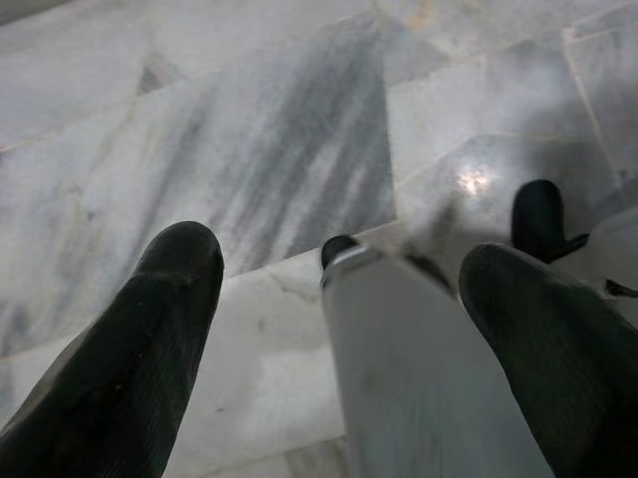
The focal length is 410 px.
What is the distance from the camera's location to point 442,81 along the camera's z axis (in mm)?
608

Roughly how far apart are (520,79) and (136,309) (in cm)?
67.8

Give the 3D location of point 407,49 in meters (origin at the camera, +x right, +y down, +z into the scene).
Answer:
(0.131, -0.290, 0.609)

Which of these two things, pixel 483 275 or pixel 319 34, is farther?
pixel 319 34

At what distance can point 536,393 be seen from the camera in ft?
0.246

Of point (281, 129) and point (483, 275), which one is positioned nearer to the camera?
point (483, 275)

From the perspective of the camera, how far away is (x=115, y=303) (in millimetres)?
68

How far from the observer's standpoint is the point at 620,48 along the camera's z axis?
59.1 cm

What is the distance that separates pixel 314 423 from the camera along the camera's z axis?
2.092 ft

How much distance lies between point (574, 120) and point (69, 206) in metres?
0.798

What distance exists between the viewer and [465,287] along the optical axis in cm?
10.5

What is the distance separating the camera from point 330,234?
2.053 ft

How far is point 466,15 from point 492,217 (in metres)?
0.307

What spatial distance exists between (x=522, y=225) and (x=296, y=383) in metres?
0.421

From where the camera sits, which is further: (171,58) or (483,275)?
(171,58)

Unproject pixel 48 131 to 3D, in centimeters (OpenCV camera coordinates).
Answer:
(-43.9, -17.6, 64.8)

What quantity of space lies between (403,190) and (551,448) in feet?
1.849

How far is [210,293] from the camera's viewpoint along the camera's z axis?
0.303ft

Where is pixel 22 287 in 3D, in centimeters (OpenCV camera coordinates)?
(-49.2, 7.6, 66.5)

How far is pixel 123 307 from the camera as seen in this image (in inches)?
2.59

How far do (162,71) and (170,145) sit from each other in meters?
0.118
